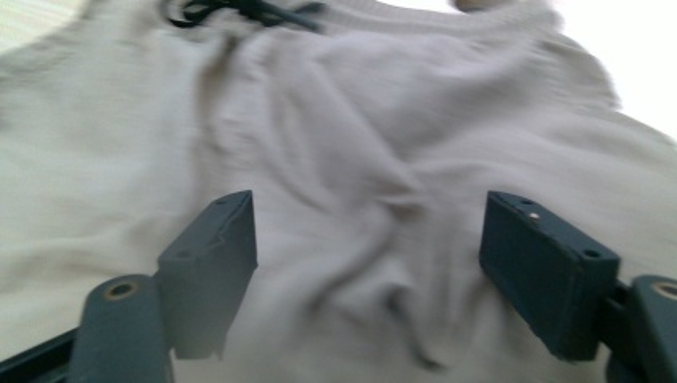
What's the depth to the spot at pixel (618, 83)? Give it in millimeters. 205 mm
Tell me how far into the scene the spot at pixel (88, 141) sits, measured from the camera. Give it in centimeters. 21.6 cm
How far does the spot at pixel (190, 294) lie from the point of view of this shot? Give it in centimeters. 6.6 cm
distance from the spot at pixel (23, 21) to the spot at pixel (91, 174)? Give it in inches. 10.2 in
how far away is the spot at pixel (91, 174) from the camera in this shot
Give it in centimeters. 19.7 cm
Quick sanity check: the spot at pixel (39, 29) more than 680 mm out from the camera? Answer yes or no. no
